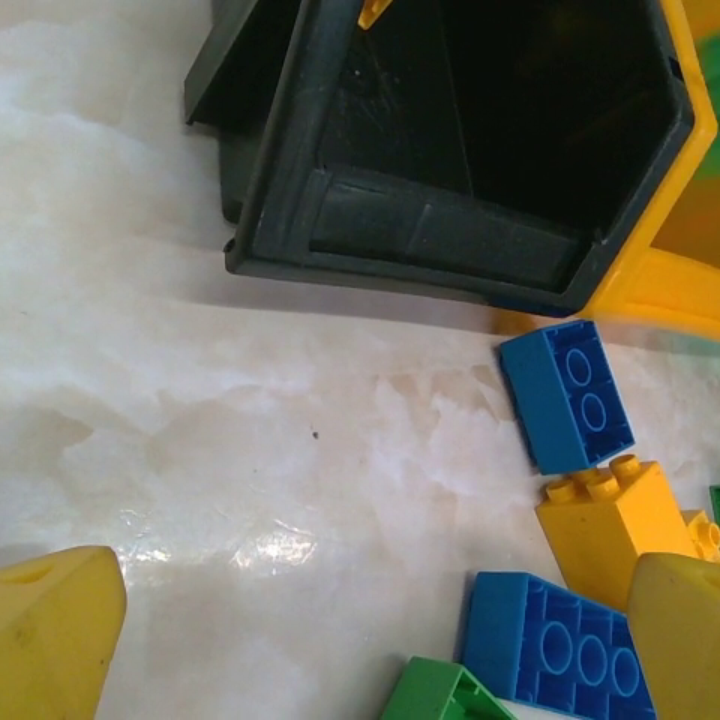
Left of the end effector or right of it, where's the faint sheen located at <261, 548>? Reply in plain English.
For alignment with the faint sheen located at <261, 548>, the direction of travel is left.
Is the faint sheen located at <261, 548> still farther away than 0.7 inches along the line the tool tip is pointing?
Yep
